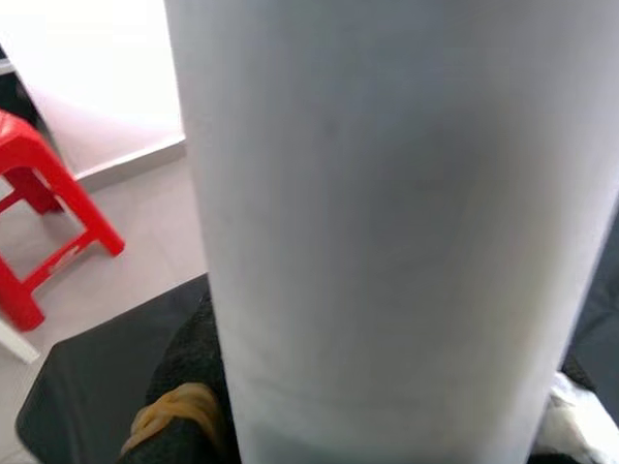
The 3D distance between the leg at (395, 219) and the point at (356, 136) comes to one centimetre.
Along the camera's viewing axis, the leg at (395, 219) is five centimetres out.
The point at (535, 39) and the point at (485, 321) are three centimetres apart.
